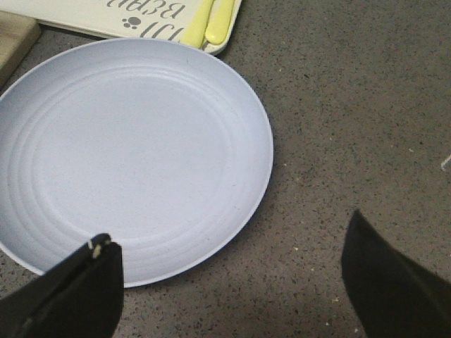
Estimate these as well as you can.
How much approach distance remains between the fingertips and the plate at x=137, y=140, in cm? 19.6
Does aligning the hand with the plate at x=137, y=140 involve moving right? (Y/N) N
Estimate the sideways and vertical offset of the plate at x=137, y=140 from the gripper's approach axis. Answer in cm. left by 8.1; down by 2.0
